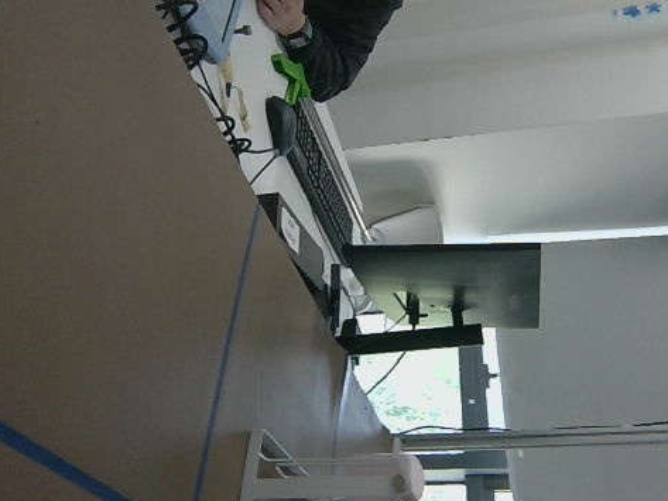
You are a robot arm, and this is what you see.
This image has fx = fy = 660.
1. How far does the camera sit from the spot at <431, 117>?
243.6 cm.
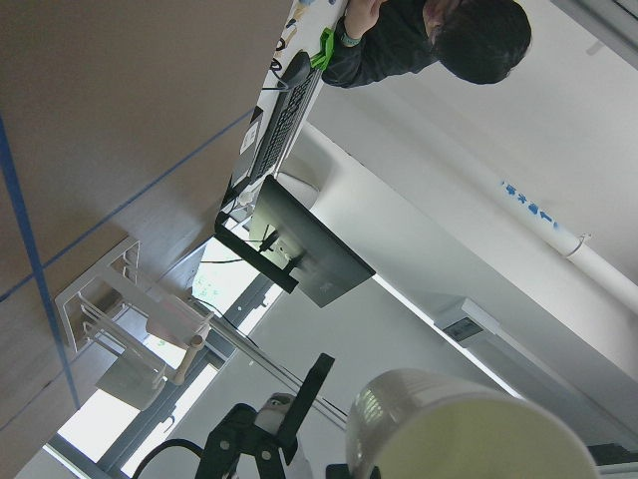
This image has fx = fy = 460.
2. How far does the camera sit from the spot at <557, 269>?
247.1 cm.
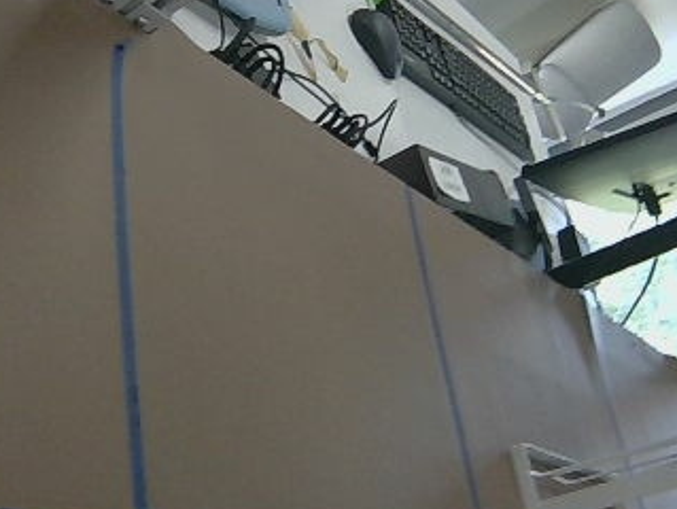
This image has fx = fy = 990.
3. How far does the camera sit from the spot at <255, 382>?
58.0 cm.
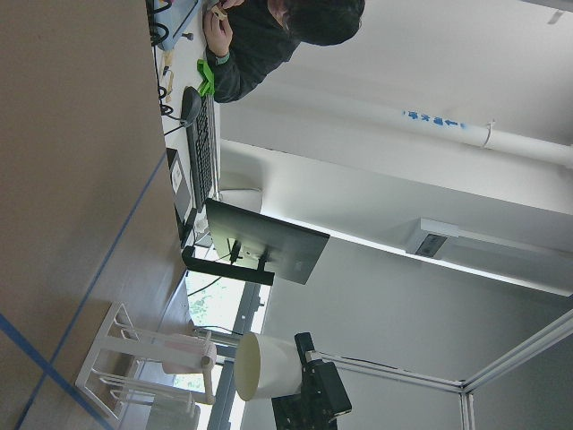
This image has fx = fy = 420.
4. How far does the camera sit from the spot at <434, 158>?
247.3 cm.
